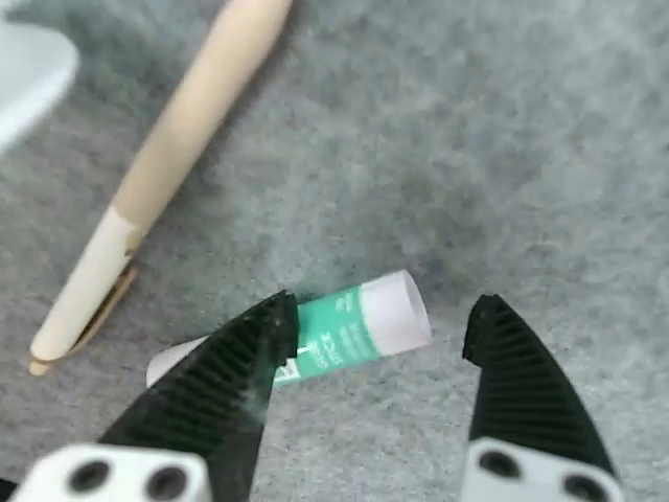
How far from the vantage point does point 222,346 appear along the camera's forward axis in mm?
108

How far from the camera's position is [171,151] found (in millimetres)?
108

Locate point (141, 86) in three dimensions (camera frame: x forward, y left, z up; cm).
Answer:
(10.4, 4.1, 3.5)

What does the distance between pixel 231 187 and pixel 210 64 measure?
30 millimetres

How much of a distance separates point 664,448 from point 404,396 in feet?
0.285

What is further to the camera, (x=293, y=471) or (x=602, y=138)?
(x=293, y=471)

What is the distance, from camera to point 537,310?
0.417ft

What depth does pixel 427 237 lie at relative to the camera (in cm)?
11.9

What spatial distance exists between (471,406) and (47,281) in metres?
0.133

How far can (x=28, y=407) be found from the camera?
0.173 meters

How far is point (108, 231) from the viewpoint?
0.119 meters

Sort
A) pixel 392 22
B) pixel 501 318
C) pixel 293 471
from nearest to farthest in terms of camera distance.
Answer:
pixel 392 22 → pixel 501 318 → pixel 293 471

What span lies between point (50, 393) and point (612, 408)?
0.606ft

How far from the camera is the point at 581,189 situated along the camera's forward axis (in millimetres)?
107

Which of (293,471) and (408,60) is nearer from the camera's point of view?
(408,60)

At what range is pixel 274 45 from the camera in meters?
0.098

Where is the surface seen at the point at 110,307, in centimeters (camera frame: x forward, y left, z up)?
(13.9, 6.4, -1.8)
